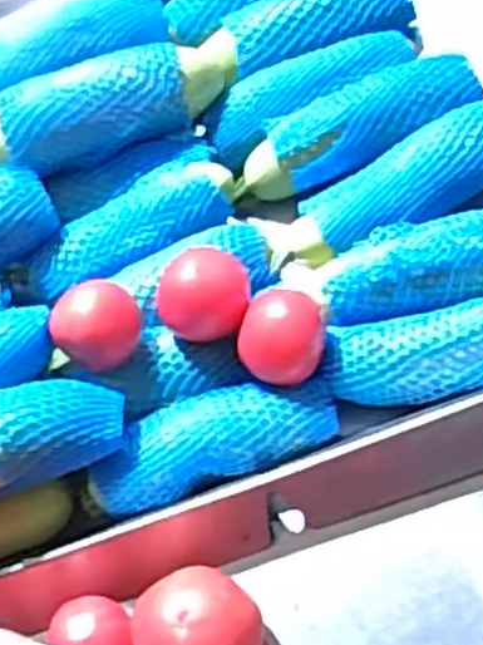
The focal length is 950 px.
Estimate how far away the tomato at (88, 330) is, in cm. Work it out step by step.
Opposite edges: (47, 324), (142, 324)
Actual size: about 7.0 cm
Apparent size = 142 - 47 = 95 px
Depth = focal length * actual size / apparent size = 950 * 7.0 / 95 = 70.0 cm
